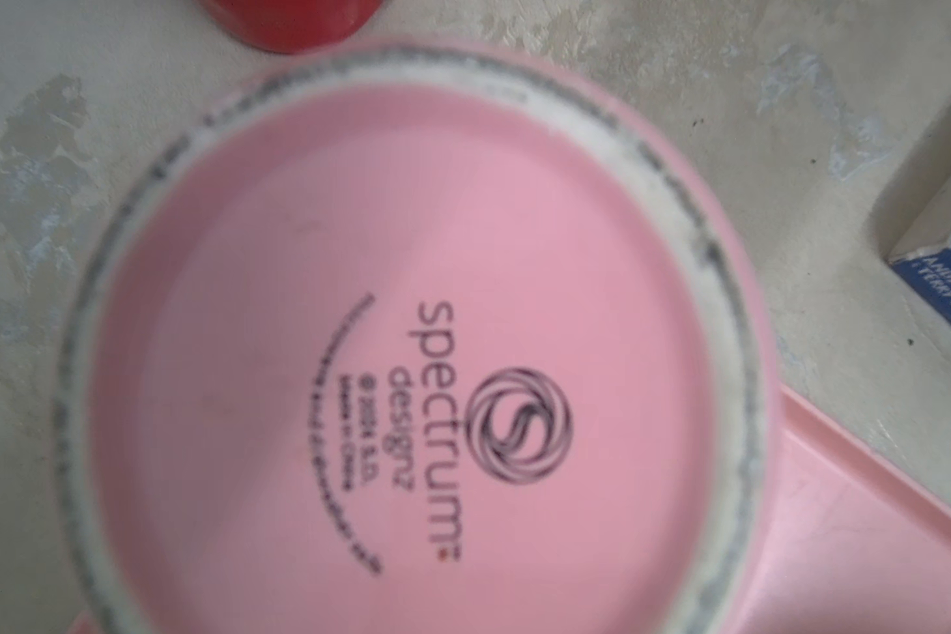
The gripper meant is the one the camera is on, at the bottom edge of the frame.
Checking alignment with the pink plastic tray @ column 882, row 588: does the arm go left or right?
Right.

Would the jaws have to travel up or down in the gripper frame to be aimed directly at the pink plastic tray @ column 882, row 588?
Down.

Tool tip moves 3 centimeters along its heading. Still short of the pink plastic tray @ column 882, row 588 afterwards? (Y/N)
Y.

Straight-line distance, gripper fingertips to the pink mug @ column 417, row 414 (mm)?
64 millimeters.

